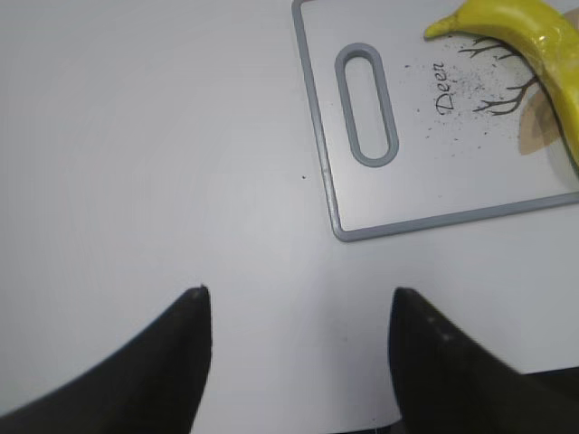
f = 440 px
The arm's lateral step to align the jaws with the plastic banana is 17.7 centimetres to the right.
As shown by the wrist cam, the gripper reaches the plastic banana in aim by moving up.
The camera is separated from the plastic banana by 34.4 centimetres.
